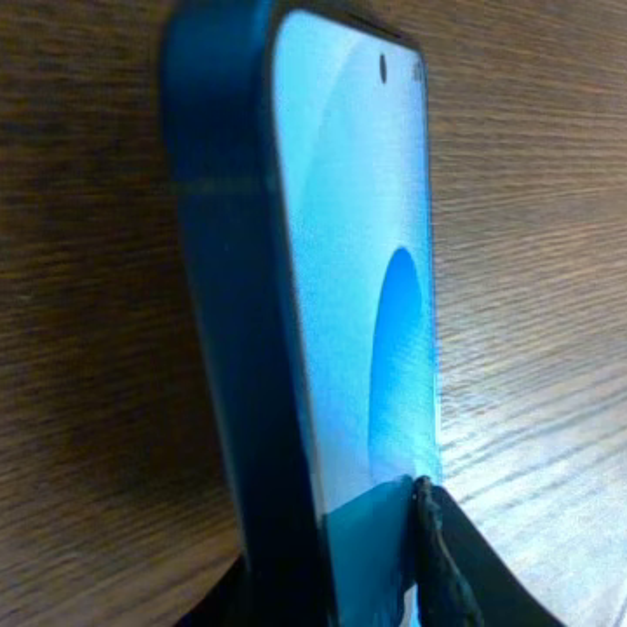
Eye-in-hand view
Query: to point at the phone located at (293,80) how must the gripper move in left right and up down
No need to be exact.
Result: Left: 1 centimetre, up: 7 centimetres
